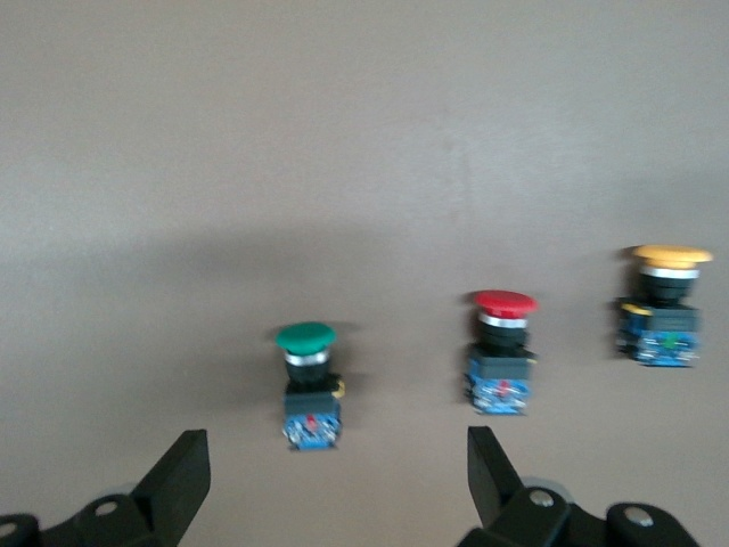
[request] Give me the direct distance from the red-capped button at (x=505, y=304) to the green-capped button at (x=304, y=339).
[reply] 127mm
[request] Teleop here, how wide is the green-capped button at (x=304, y=339) so I can set the jaws?
[reply] 37mm
